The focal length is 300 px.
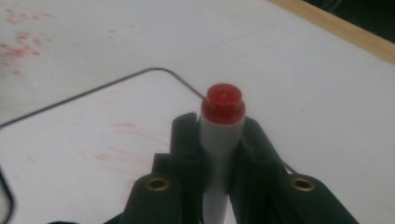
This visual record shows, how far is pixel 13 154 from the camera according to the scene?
192mm

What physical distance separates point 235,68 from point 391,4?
163.4cm

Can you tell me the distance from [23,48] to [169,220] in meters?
0.295

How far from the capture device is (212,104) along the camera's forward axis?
8.0 centimetres

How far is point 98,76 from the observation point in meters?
0.267

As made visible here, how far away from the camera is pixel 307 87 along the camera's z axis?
0.952 feet

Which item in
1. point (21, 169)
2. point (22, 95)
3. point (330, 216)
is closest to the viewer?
point (330, 216)

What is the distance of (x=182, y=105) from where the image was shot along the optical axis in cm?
24.7

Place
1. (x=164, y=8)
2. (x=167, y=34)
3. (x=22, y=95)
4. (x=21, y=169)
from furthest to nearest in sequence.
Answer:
(x=164, y=8), (x=167, y=34), (x=22, y=95), (x=21, y=169)

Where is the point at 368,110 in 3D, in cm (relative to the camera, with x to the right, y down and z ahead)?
(15.6, -0.1, 27.4)

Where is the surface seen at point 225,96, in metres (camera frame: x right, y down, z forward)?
(0.008, -0.004, 0.081)

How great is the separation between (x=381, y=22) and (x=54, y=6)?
1719mm

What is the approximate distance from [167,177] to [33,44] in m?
0.284

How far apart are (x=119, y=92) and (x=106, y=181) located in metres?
0.089

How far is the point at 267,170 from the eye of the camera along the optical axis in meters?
0.075

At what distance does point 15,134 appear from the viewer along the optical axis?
0.205 meters

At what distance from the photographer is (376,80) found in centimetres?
31.2

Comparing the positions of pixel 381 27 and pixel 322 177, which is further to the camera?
pixel 381 27

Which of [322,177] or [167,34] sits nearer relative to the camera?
[322,177]

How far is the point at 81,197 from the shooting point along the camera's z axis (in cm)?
17.4

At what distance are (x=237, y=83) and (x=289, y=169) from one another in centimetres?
10.2

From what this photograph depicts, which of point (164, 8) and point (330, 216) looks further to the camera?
point (164, 8)

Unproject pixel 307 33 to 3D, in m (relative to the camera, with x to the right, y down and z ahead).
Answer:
(0.135, -0.097, 0.374)
